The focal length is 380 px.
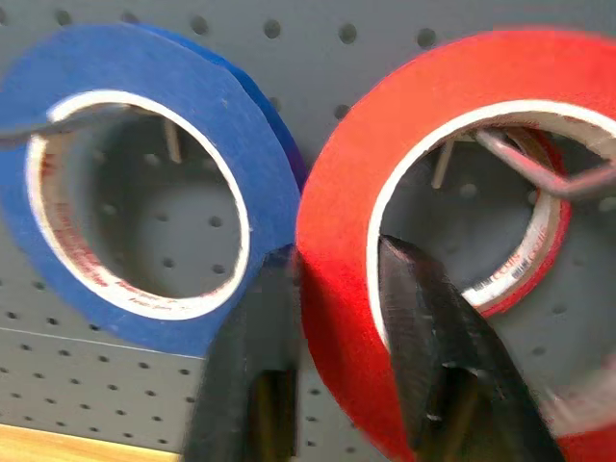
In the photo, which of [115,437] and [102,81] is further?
[115,437]

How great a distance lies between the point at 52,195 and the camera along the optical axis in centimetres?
13.2

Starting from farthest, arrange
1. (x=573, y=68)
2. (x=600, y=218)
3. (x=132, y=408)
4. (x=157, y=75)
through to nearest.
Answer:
(x=132, y=408) > (x=600, y=218) > (x=157, y=75) > (x=573, y=68)

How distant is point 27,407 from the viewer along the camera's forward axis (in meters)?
0.227

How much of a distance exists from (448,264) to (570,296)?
0.050 metres

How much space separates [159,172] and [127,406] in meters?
0.150

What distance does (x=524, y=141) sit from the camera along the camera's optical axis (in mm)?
107

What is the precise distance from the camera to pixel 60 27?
0.124 metres

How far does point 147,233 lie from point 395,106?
0.110m

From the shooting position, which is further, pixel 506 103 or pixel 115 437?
pixel 115 437

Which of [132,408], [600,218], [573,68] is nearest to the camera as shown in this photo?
[573,68]

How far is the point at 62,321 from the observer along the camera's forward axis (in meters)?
0.193

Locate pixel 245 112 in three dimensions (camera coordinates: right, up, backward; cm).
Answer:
(-1.6, 3.2, -10.5)

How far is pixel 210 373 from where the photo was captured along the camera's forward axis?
0.061 m

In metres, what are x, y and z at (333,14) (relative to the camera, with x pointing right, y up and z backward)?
(0.009, 0.065, -0.114)

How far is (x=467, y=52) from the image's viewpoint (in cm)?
8.7

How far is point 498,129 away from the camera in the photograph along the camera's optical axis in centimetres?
10.4

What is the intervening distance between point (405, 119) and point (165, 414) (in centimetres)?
20.6

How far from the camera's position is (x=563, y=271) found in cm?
14.0

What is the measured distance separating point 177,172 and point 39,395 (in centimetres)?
17.9

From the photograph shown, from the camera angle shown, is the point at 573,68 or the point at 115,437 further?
the point at 115,437

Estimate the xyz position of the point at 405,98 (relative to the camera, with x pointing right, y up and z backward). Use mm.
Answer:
(24, 31, -90)

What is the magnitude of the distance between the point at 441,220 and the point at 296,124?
0.061 meters
